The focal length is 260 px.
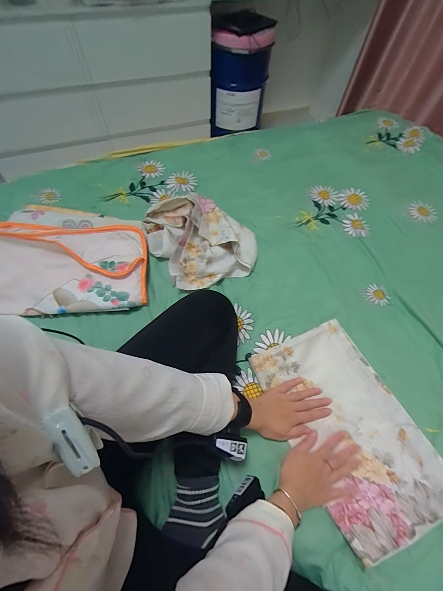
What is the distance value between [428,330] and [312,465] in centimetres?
41.5

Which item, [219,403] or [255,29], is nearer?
[219,403]

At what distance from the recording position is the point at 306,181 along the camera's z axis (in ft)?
2.84

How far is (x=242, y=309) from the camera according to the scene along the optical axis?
2.021 feet

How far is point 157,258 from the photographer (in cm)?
66.8

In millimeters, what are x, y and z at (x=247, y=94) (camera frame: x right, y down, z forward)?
(152, -1188, 1526)

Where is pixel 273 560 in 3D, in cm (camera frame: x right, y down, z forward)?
(6.6, 33.5, 32.7)

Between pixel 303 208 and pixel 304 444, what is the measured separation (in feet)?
2.09

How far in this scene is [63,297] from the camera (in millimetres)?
572

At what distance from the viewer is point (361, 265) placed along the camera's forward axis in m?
0.70

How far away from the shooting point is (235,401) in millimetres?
432

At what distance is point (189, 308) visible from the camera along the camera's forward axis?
1.736 feet

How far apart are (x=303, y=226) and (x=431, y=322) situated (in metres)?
0.40

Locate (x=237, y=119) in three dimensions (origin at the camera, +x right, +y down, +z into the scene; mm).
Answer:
(100, -1126, 1653)

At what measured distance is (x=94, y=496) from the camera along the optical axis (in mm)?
263

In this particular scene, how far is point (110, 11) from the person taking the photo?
853 mm

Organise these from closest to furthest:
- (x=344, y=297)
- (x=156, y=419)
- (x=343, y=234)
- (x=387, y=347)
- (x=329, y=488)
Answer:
(x=156, y=419), (x=329, y=488), (x=387, y=347), (x=344, y=297), (x=343, y=234)

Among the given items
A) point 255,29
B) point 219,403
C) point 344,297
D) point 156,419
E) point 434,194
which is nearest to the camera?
point 156,419

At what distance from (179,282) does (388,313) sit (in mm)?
513

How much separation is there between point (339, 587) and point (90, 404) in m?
0.49

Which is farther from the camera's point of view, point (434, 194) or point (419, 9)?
point (419, 9)

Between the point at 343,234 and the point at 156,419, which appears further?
the point at 343,234

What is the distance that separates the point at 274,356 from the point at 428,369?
33.3cm
